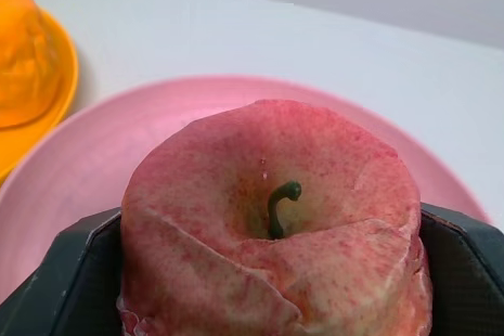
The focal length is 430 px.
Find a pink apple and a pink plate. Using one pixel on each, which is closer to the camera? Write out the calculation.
Pink apple: at (272, 281), depth ≈ 6.8 cm
Pink plate: at (94, 163), depth ≈ 19.5 cm
Compare the depths: 6.8 < 19.5
Closer to the camera: pink apple
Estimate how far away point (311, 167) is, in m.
0.090
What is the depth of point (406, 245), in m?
0.073
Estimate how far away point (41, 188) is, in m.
0.180
